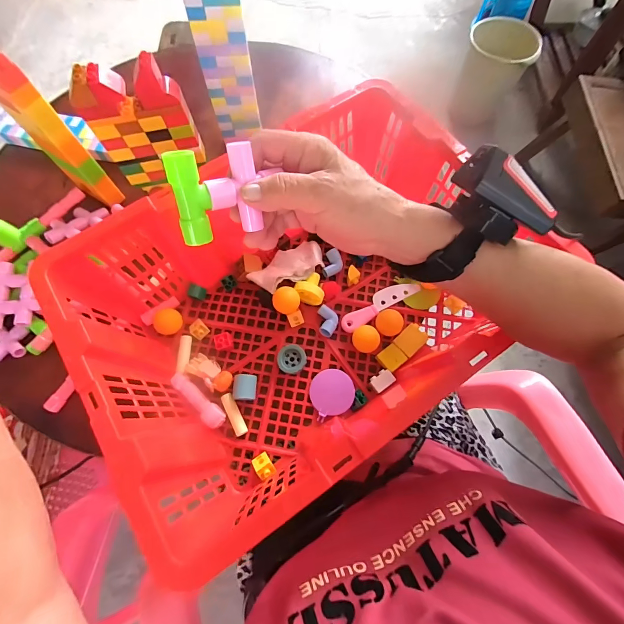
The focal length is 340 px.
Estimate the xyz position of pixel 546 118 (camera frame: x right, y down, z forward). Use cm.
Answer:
(84.6, -69.9, 121.7)

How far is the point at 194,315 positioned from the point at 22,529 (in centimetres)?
30.4

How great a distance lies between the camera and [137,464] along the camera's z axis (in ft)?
0.93

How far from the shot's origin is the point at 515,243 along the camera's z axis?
0.25 metres

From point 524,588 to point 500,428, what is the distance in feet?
1.63

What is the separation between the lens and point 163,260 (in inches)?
17.38

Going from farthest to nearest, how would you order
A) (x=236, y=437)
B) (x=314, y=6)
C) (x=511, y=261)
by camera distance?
(x=314, y=6) → (x=236, y=437) → (x=511, y=261)

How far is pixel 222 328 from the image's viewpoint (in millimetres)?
482

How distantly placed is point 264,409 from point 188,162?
1.056 feet

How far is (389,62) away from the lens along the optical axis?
1495 mm

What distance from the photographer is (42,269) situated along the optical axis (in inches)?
13.75

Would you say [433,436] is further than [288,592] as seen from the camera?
Yes

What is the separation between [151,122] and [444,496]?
0.55 metres

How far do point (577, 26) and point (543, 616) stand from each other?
1.83 m

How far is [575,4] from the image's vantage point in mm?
1287

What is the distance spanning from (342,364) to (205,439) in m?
0.20

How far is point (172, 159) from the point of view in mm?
204

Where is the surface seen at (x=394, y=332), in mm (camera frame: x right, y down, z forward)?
(113, 28, 461)

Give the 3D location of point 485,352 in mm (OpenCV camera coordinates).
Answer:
(157, 37, 306)

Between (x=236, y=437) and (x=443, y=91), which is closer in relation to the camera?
(x=236, y=437)

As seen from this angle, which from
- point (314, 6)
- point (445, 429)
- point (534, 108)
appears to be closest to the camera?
point (445, 429)

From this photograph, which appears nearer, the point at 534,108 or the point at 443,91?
the point at 534,108

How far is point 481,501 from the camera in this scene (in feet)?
0.86
